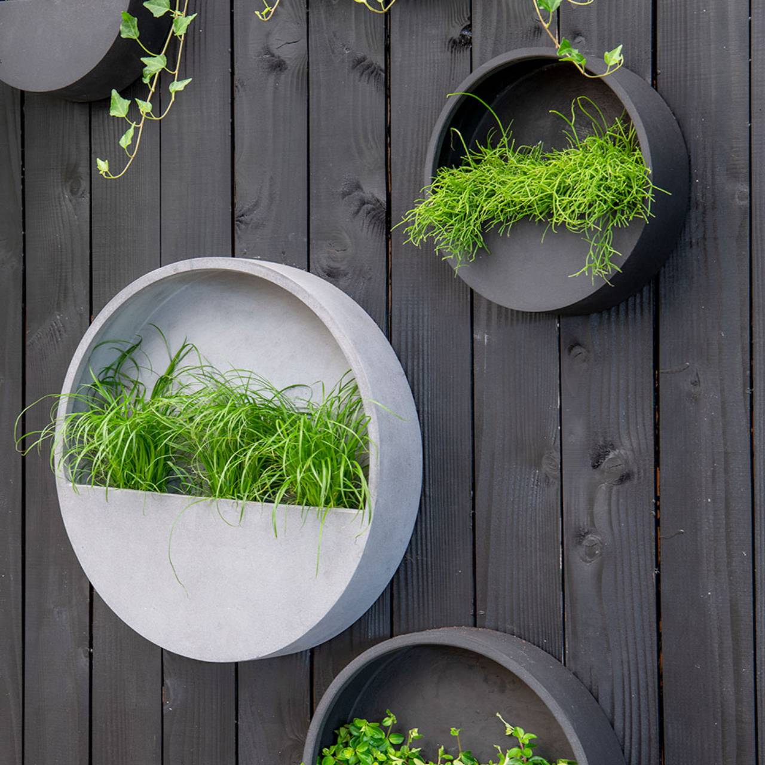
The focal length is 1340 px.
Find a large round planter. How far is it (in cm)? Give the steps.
Position in the image: (248, 554)
Edge pixels: (230, 658), (267, 264)
Size in the image = sqrt((267 - 230)^2 + (658 - 264)^2) = 396 px
Physical size: about 50.2 cm
Distance = focal length * physical size / size in the image = 1340 * 50.2 / 396 = 169.9 cm
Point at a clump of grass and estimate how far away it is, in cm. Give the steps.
Position in the image: (209, 433)
Edge pixels: (22, 415), (368, 451)
Size in the image = sqrt((368 - 22)^2 + (451 - 415)^2) = 348 px
Physical size: about 44.1 cm
Distance = focal length * physical size / size in the image = 1340 * 44.1 / 348 = 169.8 cm
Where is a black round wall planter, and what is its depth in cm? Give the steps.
Position in the image: (533, 122)
Edge pixels: (526, 48), (600, 310)
Size in the image = sqrt((600 - 526)^2 + (310 - 48)^2) = 272 px
Physical size: about 32.3 cm
Distance = focal length * physical size / size in the image = 1340 * 32.3 / 272 = 159.1 cm
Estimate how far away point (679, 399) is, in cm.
161.1
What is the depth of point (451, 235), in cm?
161.0
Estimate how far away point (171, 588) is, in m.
1.70
